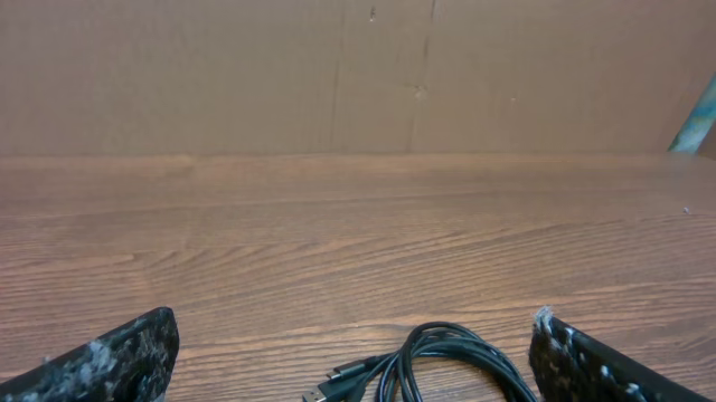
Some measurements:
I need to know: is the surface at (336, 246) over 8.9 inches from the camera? yes
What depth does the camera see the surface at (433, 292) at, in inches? 14.1
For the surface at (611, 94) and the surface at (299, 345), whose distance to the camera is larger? surface at (611, 94)
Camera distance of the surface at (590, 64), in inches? 27.2
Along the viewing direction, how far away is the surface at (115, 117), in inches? 20.7
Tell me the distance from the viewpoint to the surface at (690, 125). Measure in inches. 33.1
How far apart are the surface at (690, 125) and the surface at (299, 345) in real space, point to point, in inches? 40.7
